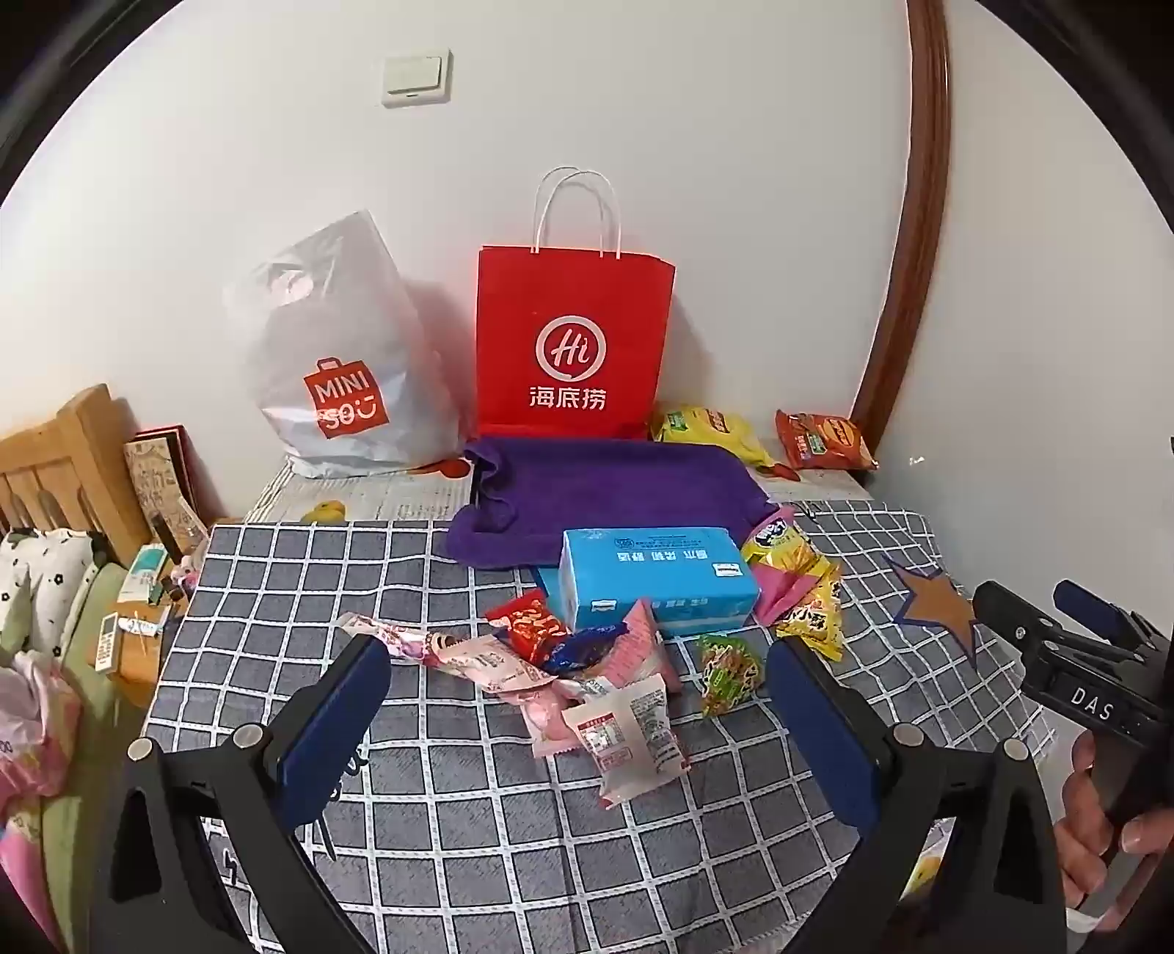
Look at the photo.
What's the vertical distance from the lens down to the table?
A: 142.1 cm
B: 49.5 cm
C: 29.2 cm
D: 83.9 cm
C
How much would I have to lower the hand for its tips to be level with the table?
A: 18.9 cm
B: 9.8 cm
A
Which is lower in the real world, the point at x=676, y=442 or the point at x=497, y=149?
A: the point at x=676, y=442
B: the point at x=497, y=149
A
